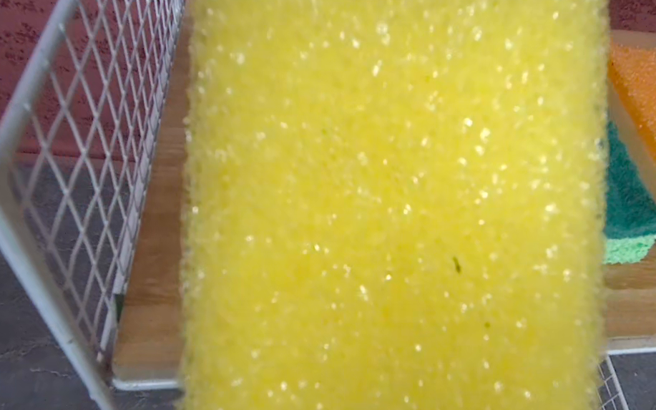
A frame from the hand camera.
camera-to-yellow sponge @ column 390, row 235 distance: 7 cm
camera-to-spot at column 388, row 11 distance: 8 cm
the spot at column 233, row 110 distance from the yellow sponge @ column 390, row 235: 3 cm
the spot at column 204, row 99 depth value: 8 cm
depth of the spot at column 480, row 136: 8 cm
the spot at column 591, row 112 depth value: 8 cm
